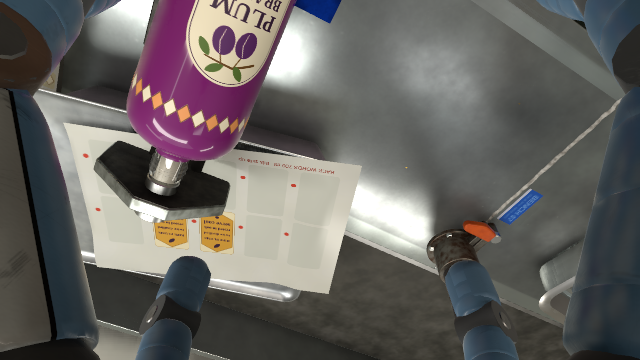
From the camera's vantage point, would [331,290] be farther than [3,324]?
Yes

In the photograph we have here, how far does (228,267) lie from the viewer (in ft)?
1.760

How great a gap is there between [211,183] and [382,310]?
44.5cm

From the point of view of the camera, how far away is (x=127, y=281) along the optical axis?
2.170 ft

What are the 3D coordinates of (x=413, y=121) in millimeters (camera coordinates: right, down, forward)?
(111, -70, 495)

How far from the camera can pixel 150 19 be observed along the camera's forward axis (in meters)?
0.415

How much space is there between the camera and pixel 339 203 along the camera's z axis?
1.509ft

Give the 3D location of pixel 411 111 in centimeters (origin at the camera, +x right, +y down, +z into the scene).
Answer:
(10.7, -8.0, 48.7)

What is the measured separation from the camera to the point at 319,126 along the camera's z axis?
501 millimetres

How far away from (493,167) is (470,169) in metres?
0.029

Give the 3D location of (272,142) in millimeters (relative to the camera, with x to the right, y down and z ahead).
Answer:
(-53, -42, 468)

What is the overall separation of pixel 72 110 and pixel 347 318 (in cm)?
53.6

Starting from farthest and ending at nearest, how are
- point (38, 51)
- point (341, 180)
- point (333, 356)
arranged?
point (333, 356)
point (341, 180)
point (38, 51)

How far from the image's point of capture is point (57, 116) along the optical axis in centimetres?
41.2

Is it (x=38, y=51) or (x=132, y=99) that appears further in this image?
(x=132, y=99)

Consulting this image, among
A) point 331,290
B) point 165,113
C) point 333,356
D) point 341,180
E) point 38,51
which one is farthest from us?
point 333,356

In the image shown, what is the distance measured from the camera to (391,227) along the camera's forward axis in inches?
23.60

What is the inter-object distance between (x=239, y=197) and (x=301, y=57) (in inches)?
6.62

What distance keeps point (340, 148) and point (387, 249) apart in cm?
19.4

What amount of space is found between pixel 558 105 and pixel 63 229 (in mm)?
529

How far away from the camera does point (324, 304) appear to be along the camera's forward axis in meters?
0.710

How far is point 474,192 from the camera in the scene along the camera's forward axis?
0.558m
